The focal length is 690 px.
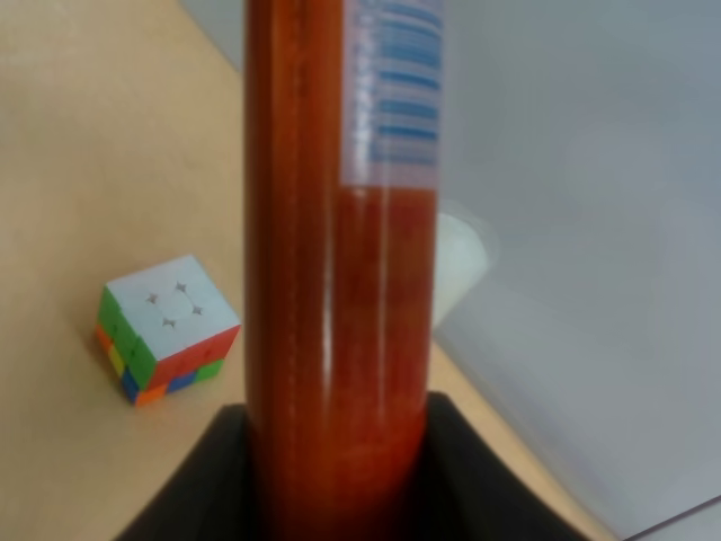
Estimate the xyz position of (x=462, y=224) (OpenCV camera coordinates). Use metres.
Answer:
(0.054, -0.034, 0.392)

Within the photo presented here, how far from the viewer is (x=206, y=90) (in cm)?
60.3

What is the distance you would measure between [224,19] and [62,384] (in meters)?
0.376

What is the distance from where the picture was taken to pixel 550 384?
50.1 cm

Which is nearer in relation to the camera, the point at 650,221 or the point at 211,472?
the point at 211,472

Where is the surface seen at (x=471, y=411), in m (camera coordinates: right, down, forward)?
(0.078, 0.095, 0.517)

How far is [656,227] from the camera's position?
1.340ft

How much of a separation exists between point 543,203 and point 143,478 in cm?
29.9

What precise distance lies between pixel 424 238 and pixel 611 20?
35.2 cm

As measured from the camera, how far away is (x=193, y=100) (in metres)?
0.589

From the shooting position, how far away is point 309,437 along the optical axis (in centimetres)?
9.4

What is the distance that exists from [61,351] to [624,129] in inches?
13.92

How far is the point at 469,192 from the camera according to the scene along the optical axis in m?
0.504

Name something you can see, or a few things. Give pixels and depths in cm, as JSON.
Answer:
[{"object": "stick", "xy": [339, 283], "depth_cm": 9.0}]

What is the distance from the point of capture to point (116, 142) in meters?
0.526

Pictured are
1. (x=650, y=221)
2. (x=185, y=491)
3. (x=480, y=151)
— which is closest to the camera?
(x=185, y=491)

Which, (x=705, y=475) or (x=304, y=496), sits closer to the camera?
(x=304, y=496)

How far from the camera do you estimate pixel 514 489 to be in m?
0.084
